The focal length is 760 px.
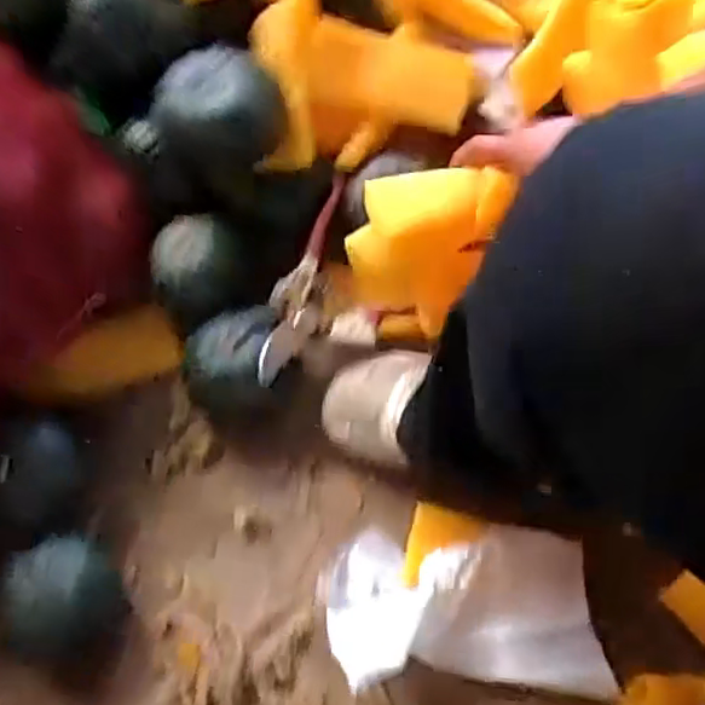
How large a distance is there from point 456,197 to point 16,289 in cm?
36.1

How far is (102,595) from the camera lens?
615 millimetres

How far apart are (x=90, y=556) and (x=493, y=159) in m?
0.439

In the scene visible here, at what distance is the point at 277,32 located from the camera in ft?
2.183

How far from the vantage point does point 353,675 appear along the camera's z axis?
20.33 inches

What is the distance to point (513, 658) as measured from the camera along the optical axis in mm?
560

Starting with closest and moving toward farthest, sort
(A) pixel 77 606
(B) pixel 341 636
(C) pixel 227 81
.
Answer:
1. (B) pixel 341 636
2. (A) pixel 77 606
3. (C) pixel 227 81

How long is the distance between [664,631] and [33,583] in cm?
48.9

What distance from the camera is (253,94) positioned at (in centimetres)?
67.9

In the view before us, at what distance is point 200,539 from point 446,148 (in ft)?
1.306

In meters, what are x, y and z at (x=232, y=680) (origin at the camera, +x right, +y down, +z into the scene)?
(-0.095, 0.260, 0.591)

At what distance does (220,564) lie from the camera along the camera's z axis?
63.6 centimetres

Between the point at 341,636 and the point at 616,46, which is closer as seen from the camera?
the point at 341,636

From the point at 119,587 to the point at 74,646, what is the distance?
0.185 ft

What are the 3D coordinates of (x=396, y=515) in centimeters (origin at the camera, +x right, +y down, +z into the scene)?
(3.7, 13.8, 63.1)

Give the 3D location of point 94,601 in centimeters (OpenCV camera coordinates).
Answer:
(-20.5, 20.0, 61.3)

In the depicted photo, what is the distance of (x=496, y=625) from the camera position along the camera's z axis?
1.841ft

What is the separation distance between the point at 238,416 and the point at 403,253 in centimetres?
20.2

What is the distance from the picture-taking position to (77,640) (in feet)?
2.001

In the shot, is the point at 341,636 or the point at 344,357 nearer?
the point at 341,636

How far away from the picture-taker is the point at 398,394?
2.005ft

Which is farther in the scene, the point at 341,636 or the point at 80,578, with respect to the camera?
the point at 80,578

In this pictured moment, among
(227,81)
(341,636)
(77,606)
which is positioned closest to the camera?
(341,636)
